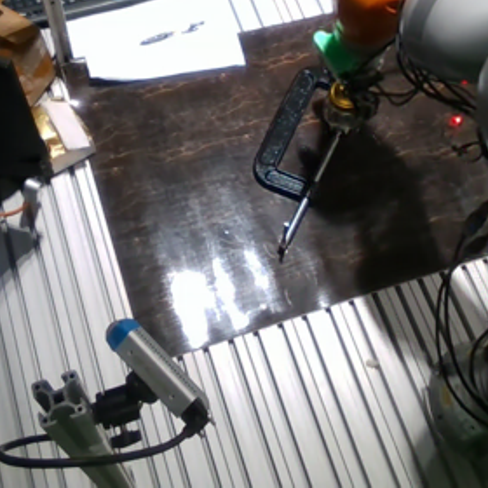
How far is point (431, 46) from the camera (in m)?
0.95
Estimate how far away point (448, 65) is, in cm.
95.0
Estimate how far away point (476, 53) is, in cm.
92.8
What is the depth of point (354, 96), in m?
1.41
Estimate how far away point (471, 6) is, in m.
0.92
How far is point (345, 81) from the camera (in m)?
1.36
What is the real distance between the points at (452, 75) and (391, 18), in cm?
18.4
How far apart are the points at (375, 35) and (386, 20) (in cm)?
4.6
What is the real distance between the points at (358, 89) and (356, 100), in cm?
3.4
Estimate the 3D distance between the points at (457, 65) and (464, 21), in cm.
5.3
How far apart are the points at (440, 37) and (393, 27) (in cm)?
20.1
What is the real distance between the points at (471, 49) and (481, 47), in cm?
1.2
